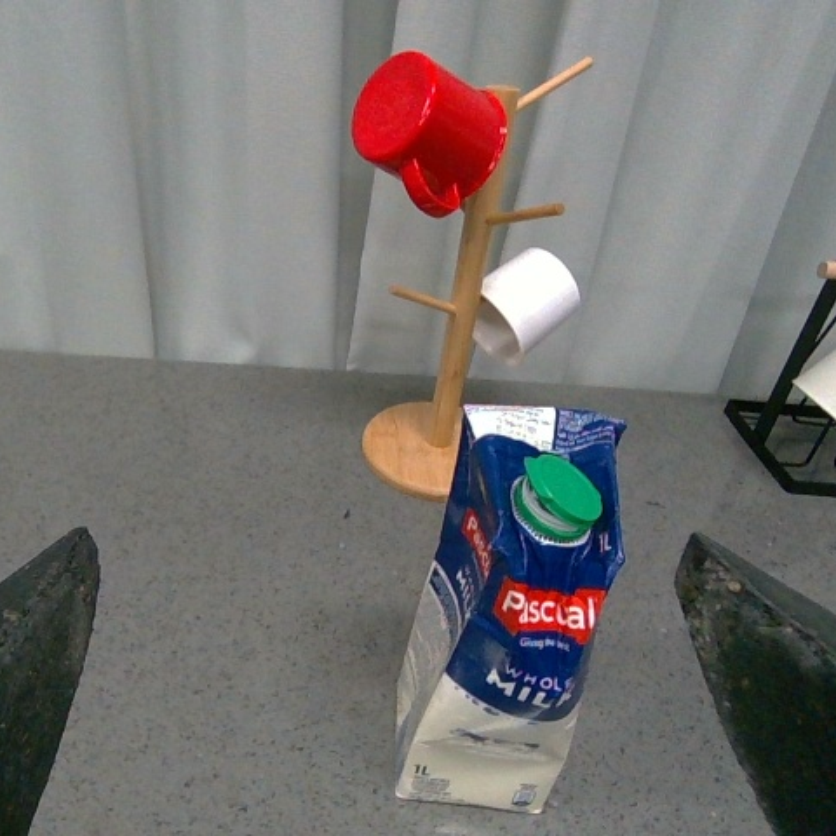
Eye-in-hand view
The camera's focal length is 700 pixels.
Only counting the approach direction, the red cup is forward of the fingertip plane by 338 mm.
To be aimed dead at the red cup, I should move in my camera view up.
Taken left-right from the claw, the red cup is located 50 mm to the right.
